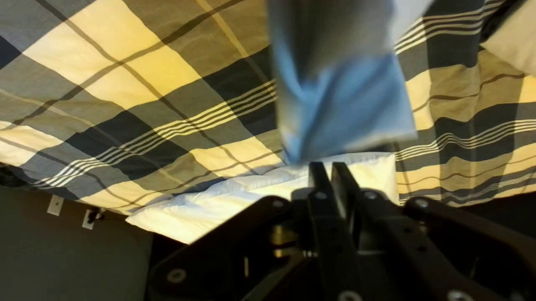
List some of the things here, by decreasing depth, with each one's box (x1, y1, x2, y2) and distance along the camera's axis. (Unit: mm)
- white pillow: [126, 153, 399, 244], 757 mm
- plaid comforter: [0, 0, 536, 214], 501 mm

